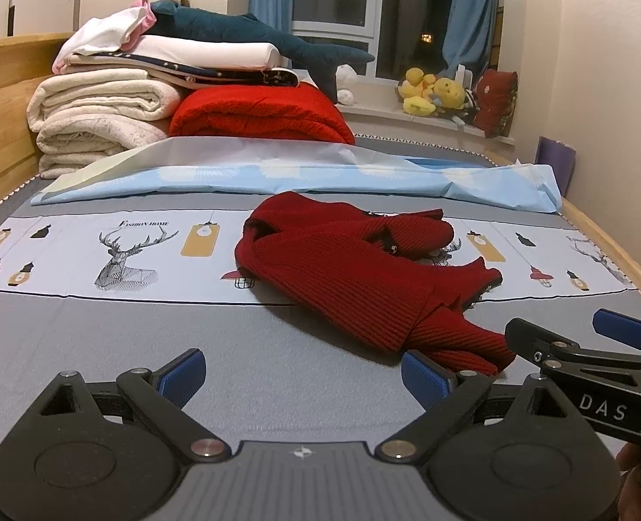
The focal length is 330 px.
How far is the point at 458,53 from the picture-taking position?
5.230 ft

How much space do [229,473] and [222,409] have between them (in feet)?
0.996

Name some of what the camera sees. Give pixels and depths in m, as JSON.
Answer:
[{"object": "plush shark", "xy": [249, 32], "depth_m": 0.896}, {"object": "bed sheet", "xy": [97, 332], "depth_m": 0.372}, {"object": "red blanket", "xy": [262, 114], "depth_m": 0.849}, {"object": "light blue sheet", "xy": [293, 180], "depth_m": 0.857}]

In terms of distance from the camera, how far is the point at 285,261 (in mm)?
486

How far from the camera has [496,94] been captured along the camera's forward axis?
1.300m

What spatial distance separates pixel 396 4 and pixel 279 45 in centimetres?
146.4

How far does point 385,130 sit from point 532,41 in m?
1.000

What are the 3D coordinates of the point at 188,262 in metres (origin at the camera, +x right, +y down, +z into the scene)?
(-0.229, 0.002, 0.531)

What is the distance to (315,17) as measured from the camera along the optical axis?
174.2cm

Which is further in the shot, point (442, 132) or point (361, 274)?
point (442, 132)

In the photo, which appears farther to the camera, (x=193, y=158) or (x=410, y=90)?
(x=410, y=90)

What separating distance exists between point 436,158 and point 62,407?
1370mm

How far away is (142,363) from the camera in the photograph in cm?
34.6

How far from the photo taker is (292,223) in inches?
23.59

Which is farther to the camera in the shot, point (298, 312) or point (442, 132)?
point (442, 132)

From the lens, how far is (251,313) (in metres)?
0.443

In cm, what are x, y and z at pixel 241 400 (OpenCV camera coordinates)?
(-8.6, 15.4, 32.8)

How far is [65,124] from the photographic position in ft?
2.469
